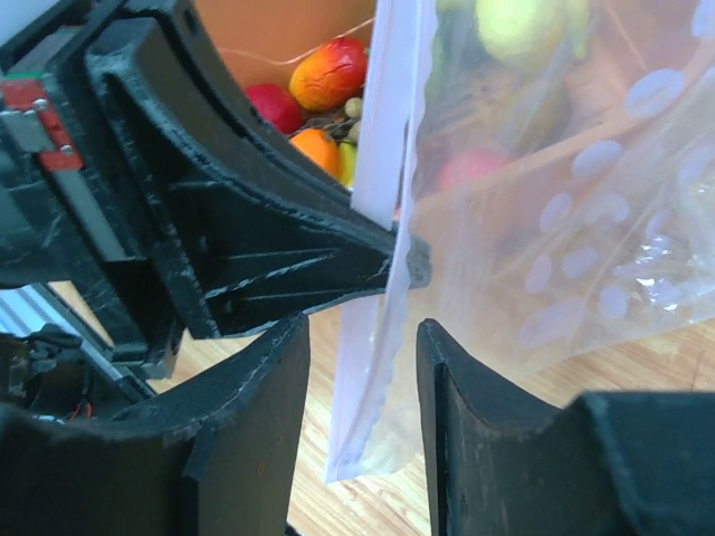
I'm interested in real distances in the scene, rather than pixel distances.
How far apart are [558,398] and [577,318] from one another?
0.06 meters

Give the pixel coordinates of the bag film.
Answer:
[582,168]

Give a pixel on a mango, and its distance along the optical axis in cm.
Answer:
(326, 72), 43.8 cm

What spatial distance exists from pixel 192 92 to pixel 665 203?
34.9 centimetres

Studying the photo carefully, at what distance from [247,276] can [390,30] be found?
0.09m

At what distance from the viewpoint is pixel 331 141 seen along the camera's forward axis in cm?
41.2

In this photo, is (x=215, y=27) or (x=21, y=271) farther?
(x=215, y=27)

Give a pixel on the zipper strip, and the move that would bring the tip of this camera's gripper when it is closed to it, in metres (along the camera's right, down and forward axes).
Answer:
(387,168), offset (0.008, -0.049, 0.005)

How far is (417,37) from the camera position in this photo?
0.14 meters

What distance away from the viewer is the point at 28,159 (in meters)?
0.10

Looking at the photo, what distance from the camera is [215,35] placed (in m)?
0.43

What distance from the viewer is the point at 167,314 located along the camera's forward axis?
15.6 centimetres

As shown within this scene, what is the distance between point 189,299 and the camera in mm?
150

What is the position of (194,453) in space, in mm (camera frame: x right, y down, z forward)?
(-20, 23, 61)

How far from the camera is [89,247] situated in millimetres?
122

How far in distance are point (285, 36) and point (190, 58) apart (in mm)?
373

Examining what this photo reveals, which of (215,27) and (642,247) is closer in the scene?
(642,247)

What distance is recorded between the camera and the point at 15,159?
0.341 feet

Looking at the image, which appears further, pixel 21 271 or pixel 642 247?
pixel 642 247

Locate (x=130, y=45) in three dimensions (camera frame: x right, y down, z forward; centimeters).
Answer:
(-4.9, -4.8, 10.4)
